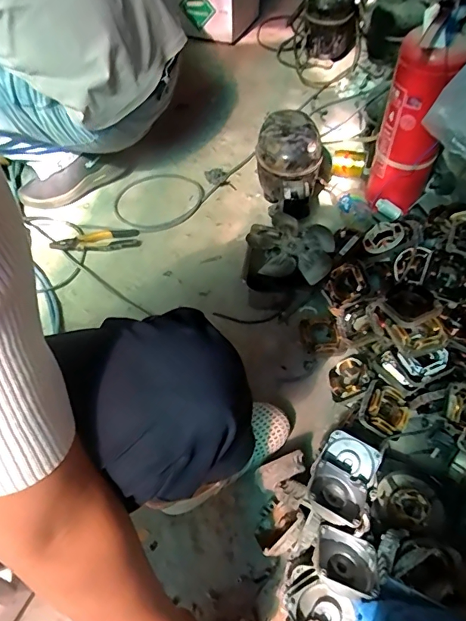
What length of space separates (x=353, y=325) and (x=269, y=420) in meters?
0.266

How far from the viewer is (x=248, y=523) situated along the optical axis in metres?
0.694

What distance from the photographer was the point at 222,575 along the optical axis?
659 mm

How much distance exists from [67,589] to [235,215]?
0.894 metres

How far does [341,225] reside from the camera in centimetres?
105.3

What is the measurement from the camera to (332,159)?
3.700ft

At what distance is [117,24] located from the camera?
845 millimetres

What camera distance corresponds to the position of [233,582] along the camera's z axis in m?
0.652

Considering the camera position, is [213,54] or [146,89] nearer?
[146,89]

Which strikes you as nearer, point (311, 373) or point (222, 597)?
point (222, 597)

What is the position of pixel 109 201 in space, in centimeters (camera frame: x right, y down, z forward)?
(-30.8, -27.1, 112.2)

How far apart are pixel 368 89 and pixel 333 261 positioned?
2.196 ft

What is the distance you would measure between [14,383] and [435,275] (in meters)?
0.714

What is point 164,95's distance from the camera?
1018 millimetres

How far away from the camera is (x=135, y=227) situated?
1054mm

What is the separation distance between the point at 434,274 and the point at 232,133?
0.746 metres

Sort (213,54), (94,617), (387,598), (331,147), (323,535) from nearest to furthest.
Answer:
1. (94,617)
2. (387,598)
3. (323,535)
4. (331,147)
5. (213,54)

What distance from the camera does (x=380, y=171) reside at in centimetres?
95.6

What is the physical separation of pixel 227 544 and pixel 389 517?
253 mm

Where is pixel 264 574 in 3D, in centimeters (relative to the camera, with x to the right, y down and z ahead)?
(4.8, 39.6, 65.2)

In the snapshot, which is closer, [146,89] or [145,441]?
[145,441]

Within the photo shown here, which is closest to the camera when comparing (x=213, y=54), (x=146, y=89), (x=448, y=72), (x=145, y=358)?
(x=145, y=358)

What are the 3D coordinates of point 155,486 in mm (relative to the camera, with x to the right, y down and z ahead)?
(-60, 136, 340)
